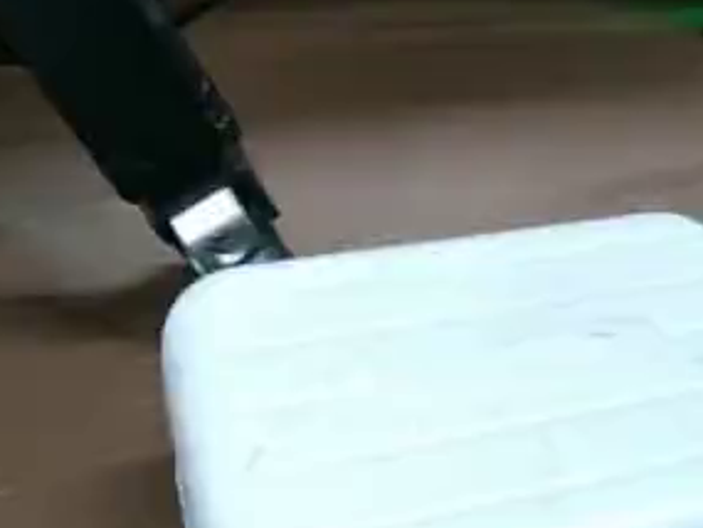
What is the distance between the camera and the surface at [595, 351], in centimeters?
about 15.0 cm
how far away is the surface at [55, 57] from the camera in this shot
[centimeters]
about 20.2 cm
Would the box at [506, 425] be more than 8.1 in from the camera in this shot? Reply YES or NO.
NO
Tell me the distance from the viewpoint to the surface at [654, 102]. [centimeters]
about 49.8 cm
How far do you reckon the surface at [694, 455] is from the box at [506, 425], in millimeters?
about 28 mm
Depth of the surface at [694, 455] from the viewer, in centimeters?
about 13.5 cm
